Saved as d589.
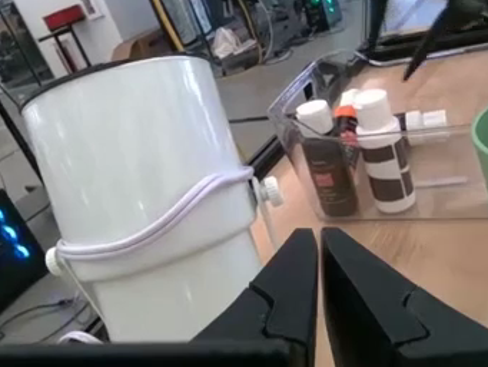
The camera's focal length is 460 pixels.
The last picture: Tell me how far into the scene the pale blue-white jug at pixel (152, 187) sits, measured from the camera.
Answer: Roughly 8.3 inches.
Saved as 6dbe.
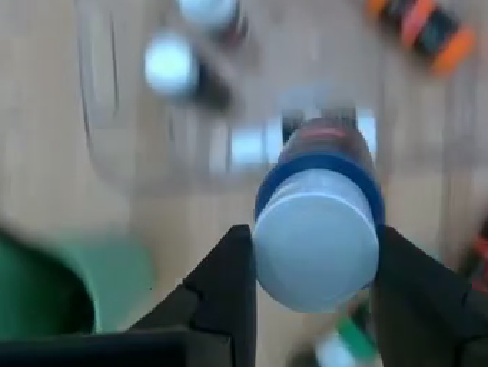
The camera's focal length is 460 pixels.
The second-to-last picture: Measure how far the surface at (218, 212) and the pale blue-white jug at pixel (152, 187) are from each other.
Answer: My estimate is 1.3 inches.
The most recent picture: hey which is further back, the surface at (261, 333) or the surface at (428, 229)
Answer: The surface at (428, 229), it's more distant.
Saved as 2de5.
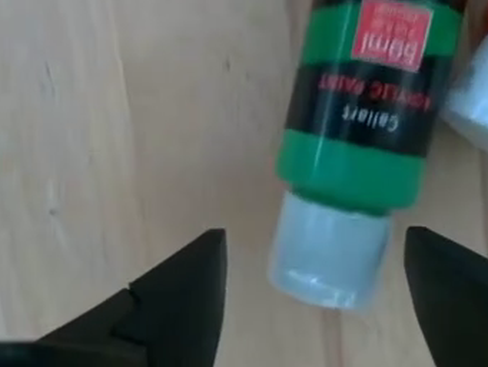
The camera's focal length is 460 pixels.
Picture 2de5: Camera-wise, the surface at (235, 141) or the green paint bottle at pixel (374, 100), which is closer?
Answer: the green paint bottle at pixel (374, 100)
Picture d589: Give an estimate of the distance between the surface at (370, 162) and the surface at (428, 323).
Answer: 11.6 inches
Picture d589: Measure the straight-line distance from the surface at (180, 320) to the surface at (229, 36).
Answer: Close to 184.0 inches.
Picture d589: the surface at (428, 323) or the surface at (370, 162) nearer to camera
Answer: The surface at (428, 323) is nearer.
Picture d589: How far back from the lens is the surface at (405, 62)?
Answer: That's 27.4 inches.
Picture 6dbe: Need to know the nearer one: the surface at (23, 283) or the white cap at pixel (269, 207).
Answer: The closer one is the white cap at pixel (269, 207).
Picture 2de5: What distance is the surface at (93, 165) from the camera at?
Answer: Depth: 5.3 inches.
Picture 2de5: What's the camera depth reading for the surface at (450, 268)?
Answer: I'd say 3.3 inches.
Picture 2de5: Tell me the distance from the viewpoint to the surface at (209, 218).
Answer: The surface at (209, 218) sits about 5.2 inches away.
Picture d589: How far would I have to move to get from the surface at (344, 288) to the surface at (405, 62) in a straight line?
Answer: It's about 27.1 inches.
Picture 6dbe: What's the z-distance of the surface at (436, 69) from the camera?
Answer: Around 12.7 inches.
